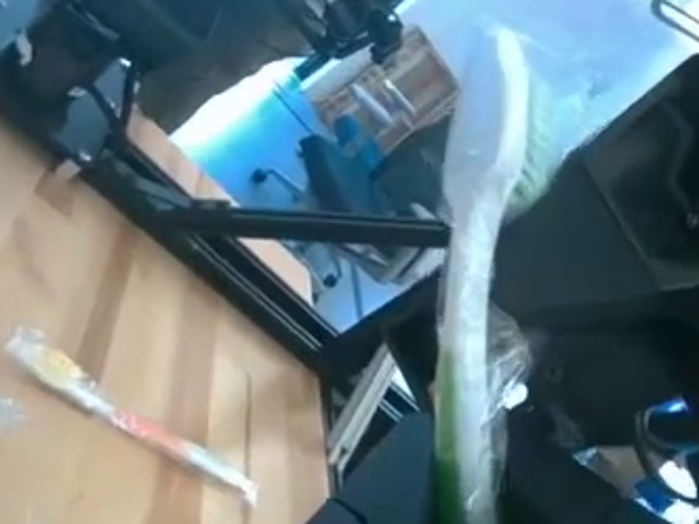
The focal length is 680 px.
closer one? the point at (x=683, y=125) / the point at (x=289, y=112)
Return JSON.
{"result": "point at (x=683, y=125)"}
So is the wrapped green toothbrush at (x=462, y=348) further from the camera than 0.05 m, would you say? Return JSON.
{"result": true}
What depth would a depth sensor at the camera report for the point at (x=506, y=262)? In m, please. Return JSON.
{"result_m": 0.119}
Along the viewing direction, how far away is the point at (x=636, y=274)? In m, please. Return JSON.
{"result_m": 0.119}
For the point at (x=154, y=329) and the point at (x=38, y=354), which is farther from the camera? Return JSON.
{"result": "point at (x=154, y=329)"}
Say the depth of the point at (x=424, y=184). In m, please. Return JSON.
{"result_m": 2.861}
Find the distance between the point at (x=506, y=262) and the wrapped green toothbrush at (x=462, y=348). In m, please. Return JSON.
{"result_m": 0.032}
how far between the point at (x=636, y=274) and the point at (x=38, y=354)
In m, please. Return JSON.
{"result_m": 0.366}
